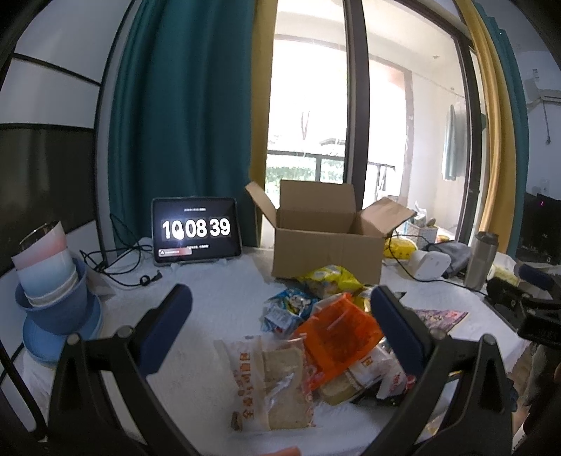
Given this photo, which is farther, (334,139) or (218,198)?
(334,139)

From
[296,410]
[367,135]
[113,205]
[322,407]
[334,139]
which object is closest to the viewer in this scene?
[296,410]

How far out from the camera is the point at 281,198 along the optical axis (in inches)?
28.52

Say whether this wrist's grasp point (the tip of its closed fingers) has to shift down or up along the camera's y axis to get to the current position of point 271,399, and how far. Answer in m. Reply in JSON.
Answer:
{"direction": "down", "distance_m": 0.147}

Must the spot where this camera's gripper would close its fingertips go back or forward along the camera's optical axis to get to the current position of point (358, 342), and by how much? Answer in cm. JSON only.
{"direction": "forward", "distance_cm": 8.4}

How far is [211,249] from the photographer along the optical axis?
57.2 centimetres

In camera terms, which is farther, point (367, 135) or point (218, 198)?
point (367, 135)

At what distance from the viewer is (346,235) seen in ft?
1.567

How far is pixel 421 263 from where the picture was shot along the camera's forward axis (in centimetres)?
46.9

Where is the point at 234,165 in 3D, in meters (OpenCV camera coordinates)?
(-0.126, -0.177, 0.585)

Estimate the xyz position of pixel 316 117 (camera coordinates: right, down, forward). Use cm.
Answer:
(14.9, -43.6, 76.0)

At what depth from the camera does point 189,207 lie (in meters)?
0.568

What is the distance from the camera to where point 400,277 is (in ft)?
1.763

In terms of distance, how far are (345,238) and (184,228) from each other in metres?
0.417

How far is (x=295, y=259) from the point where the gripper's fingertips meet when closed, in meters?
0.350

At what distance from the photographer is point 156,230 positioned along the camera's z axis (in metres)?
0.510

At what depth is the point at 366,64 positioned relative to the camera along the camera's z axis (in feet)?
2.001

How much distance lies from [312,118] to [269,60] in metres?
0.325

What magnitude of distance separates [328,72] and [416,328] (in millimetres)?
916

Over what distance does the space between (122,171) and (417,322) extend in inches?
27.64

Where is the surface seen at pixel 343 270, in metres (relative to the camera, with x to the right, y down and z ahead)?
(0.127, 0.084, 0.406)

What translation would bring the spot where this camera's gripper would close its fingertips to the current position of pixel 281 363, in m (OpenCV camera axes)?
(0.003, 0.123, 0.084)

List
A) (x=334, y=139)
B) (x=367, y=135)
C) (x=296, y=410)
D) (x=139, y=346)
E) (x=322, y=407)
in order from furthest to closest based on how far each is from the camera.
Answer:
(x=334, y=139) > (x=367, y=135) > (x=322, y=407) > (x=296, y=410) > (x=139, y=346)

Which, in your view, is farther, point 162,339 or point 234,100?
point 234,100

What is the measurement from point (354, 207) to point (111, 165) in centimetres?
79.4

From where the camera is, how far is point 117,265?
465mm

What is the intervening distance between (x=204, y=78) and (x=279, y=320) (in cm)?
62.7
